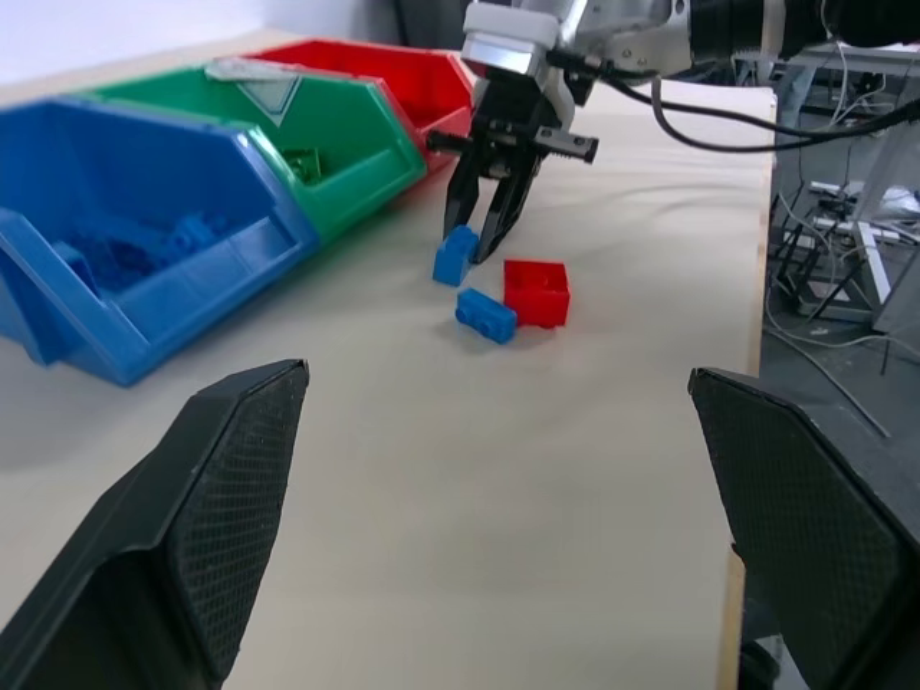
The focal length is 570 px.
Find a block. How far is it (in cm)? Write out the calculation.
Pixel: (538, 295)
Edge pixels: (505, 293), (570, 296)
Apparent size = sqrt((570 - 505)**2 + (296 - 293)**2) = 65 px
True size ~ 3.0 cm
Depth = focal length * true size / apparent size = 570 * 3.0 / 65 = 26.3 cm
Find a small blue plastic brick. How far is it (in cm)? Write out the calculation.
Pixel: (480, 312)
Edge pixels: (457, 299), (513, 331)
Apparent size = sqrt((513 - 457)**2 + (331 - 299)**2) = 64 px
True size ~ 3.2 cm
Depth = focal length * true size / apparent size = 570 * 3.2 / 64 = 28.5 cm
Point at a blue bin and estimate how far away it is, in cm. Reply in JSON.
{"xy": [145, 222], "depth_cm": 31.9}
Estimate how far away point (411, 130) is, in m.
0.361
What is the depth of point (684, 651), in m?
0.148
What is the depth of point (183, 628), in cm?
6.1
